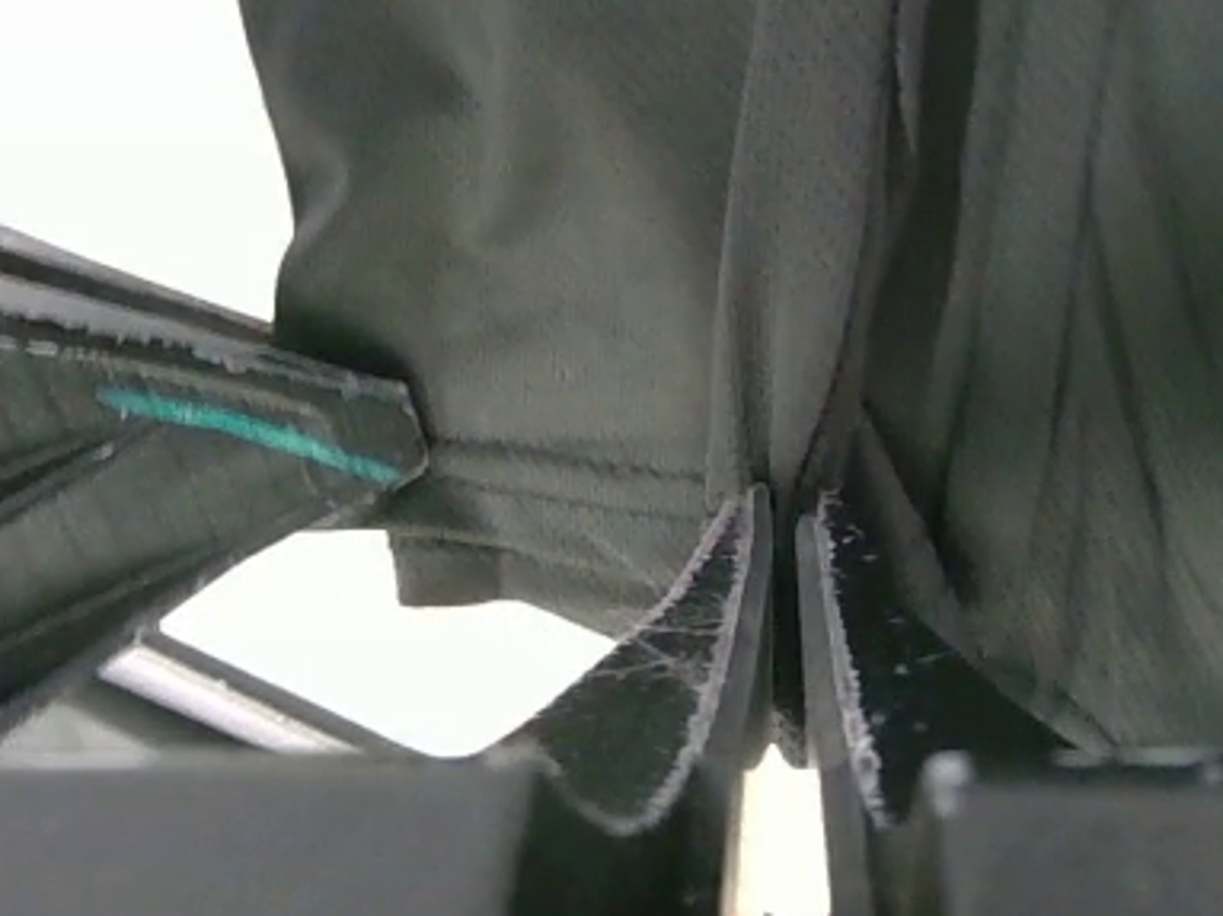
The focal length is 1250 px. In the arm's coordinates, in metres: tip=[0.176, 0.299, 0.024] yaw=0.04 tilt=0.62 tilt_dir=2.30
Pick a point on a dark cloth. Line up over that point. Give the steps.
Dark cloth: pixel (1167, 78)
Spot straight below the gripper: (785, 528)
Gap right in the image ≈ 0.037 m
Gap up in the image ≈ 0.055 m
Image right, in the arm's axes = (cos(yaw), sin(yaw)) = (cos(0.04), sin(0.04)) = (0.999, 0.040)
Image up, in the arm's axes = (-sin(yaw), cos(yaw)) = (-0.040, 0.999)
Move = gap right * image right + gap up * image up = 0.037 * (0.999, 0.040) + 0.055 * (-0.040, 0.999) = (0.035, 0.056) m
Target = tip + move = (0.176, 0.299) + (0.035, 0.056) = (0.211, 0.355) m
Length of the move = sqrt(0.035^2 + 0.056^2) = 0.066 m
Lined up already (within 0.02 m)? 0.066 >= 0.02, so no
